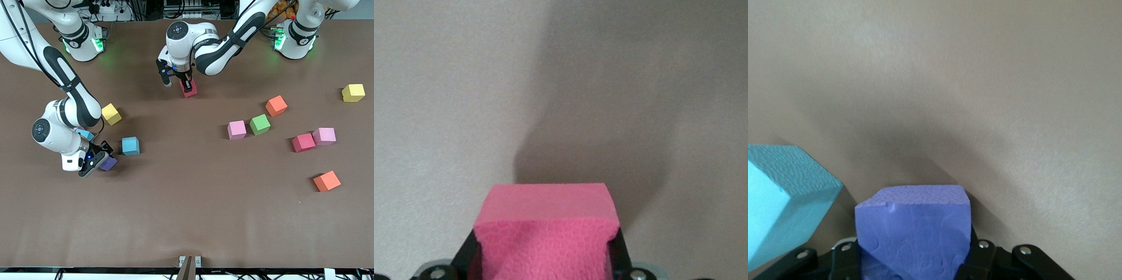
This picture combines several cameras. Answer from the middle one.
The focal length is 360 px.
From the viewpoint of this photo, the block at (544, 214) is 14.3 cm away.
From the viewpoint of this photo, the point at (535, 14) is 18.7 cm away.
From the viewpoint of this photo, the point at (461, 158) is 20.6 cm away.
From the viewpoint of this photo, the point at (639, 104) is 19.9 cm away.
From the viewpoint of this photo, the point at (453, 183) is 21.0 cm away.
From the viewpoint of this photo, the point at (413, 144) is 20.4 cm away.
